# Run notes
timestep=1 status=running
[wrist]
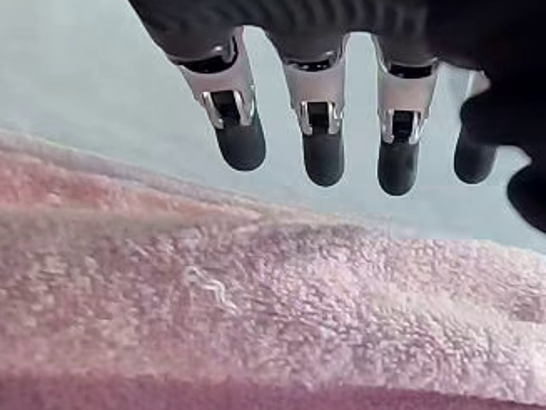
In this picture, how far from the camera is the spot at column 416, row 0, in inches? 2.5 inches
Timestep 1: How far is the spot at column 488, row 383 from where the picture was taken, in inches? 4.4 inches
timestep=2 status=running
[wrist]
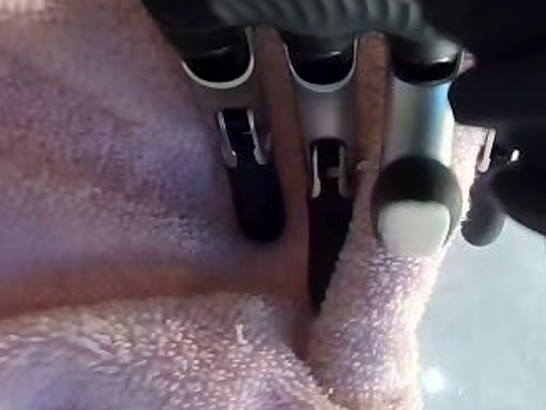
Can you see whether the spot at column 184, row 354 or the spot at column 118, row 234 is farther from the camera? The spot at column 118, row 234
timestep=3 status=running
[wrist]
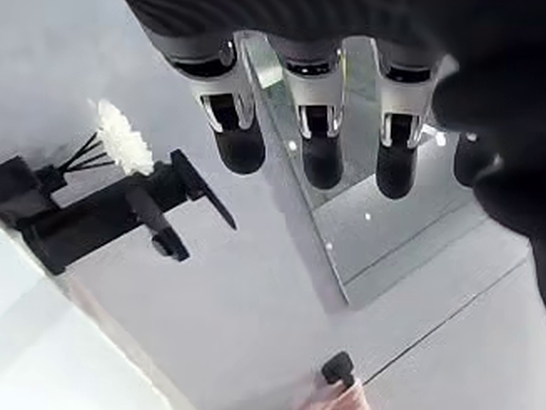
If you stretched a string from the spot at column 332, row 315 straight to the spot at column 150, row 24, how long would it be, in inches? 32.7 inches
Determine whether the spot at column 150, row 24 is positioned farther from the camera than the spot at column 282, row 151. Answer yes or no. No
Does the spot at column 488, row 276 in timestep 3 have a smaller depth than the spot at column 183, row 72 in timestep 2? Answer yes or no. No
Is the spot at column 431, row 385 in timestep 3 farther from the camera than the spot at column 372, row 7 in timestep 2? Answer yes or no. Yes
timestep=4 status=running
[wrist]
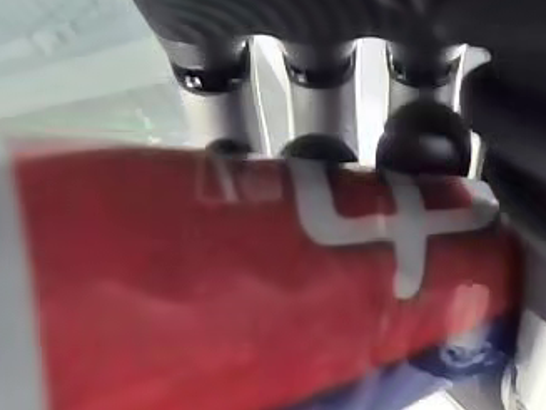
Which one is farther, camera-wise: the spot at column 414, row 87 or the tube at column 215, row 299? The spot at column 414, row 87
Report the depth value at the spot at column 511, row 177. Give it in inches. 2.5 inches
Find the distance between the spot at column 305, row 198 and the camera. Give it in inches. 2.8 inches
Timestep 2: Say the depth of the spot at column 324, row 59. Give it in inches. 3.6 inches
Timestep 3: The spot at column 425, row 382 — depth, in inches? 44.8 inches
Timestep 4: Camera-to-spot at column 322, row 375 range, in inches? 2.7 inches
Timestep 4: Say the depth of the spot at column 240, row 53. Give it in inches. 4.2 inches
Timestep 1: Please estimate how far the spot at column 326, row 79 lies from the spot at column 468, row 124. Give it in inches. 2.7 inches
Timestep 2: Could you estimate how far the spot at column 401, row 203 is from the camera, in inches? 3.1 inches
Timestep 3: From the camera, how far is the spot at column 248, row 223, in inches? 28.6 inches
